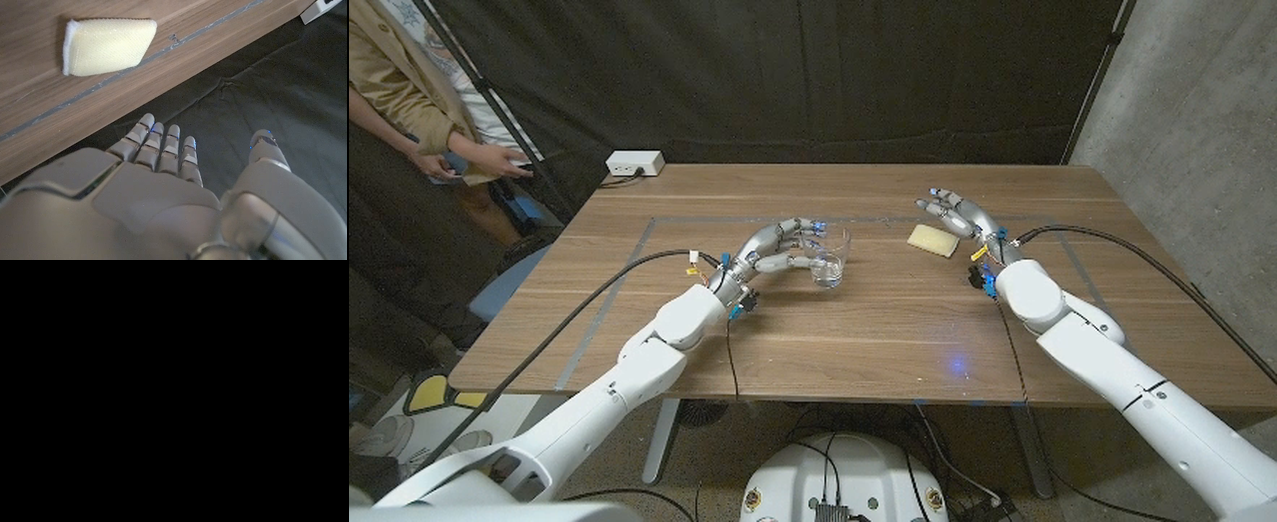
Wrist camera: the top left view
How wide is the sponge @ [108, 45], so I know how far to open the claw?
A) 6.3 centimeters
B) 4.3 centimeters
C) 2.9 centimeters
D) 9.4 centimeters
Answer: A
how big is the sponge @ [108, 45] lengthwise
A) 6.6 centimeters
B) 4.2 centimeters
C) 2.7 centimeters
D) 10.2 centimeters
Answer: D
What's the range from the camera to the sponge @ [108, 45]?
A) 17.8 centimeters
B) 34.6 centimeters
Answer: A
